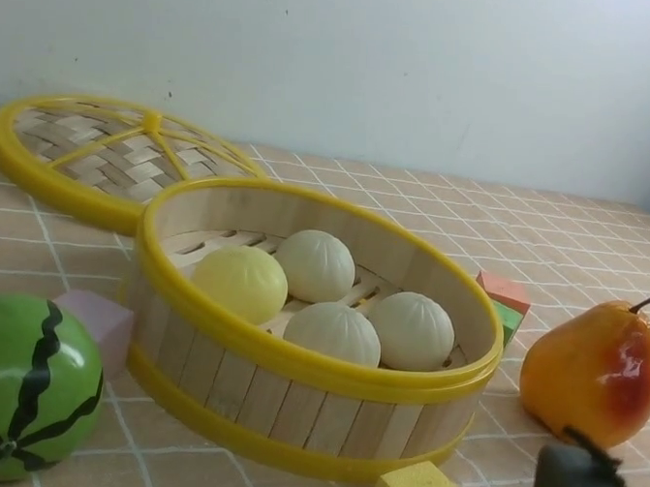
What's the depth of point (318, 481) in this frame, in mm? Approx. 433mm
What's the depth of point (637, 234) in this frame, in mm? Approx. 1110mm
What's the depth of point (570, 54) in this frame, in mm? Approx. 1018mm
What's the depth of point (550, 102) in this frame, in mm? Approx. 1046mm
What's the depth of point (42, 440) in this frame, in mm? Approx. 336mm
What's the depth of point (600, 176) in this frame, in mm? Approx. 1150mm
